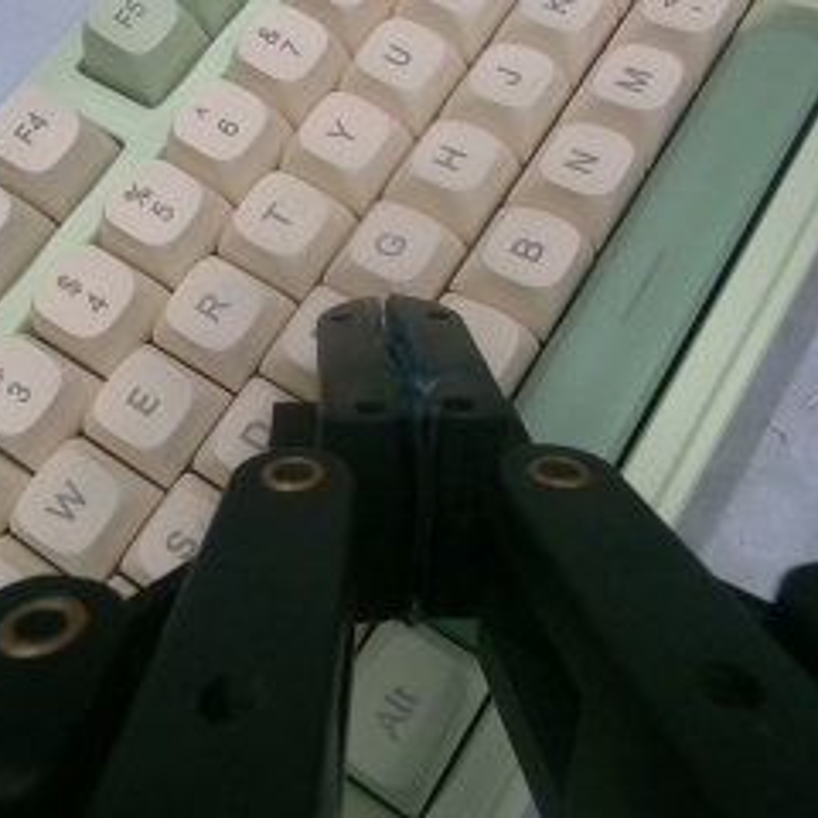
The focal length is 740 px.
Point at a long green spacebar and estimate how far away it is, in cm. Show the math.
Pixel: (601, 366)
Endpoints: (641, 194), (736, 248)
Apparent size = sqrt((736 - 641)^2 + (248 - 194)^2) = 109 px
True size: about 1.7 cm
Distance from the camera = focal length * true size / apparent size = 740 * 1.7 / 109 = 11.5 cm
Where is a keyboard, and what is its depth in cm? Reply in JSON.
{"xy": [567, 165], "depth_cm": 12.0}
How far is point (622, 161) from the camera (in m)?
0.12
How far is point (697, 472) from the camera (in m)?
0.11
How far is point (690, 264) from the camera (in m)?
0.11
